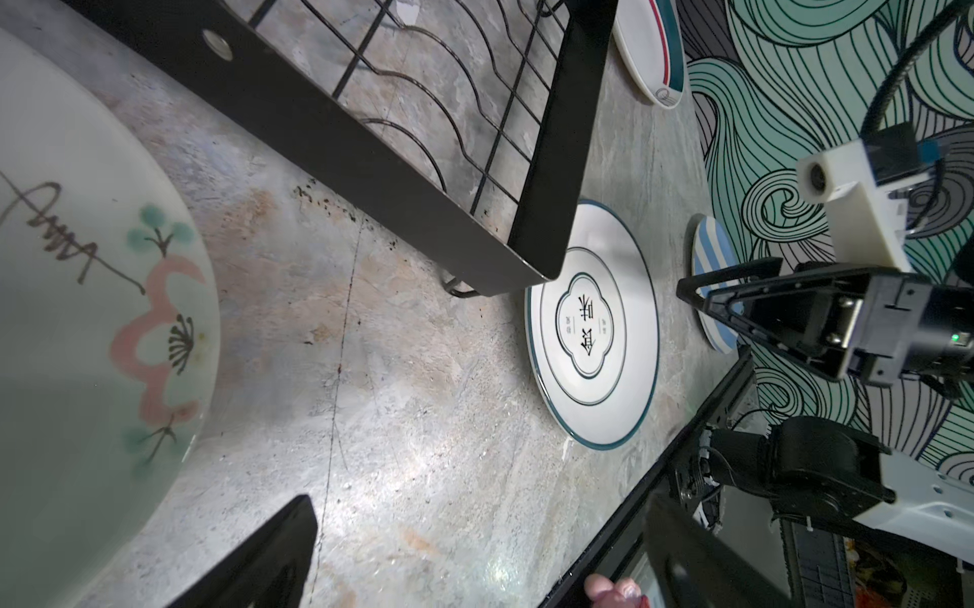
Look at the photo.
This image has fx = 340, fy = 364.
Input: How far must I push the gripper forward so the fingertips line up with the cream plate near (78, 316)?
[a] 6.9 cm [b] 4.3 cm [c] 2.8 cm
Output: b
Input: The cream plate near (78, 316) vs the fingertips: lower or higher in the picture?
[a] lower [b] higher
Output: b
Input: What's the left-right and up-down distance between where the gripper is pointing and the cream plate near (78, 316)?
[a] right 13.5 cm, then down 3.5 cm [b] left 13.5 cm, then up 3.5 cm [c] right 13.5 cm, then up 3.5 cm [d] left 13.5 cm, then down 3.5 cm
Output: b
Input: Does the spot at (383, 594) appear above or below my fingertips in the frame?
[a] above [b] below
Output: b
